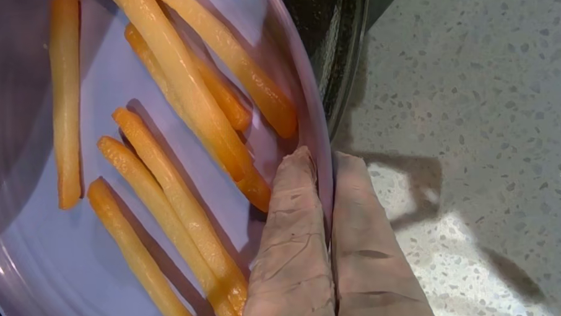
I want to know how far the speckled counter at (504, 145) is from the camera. It's 17.3 centimetres away.
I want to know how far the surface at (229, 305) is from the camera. It's 15.4 centimetres away.
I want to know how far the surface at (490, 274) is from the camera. It's 18.4 centimetres away.
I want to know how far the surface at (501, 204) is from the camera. It's 17.7 centimetres away.
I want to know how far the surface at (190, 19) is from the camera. It's 14.9 centimetres away.
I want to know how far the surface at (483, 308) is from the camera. It's 18.8 centimetres away.
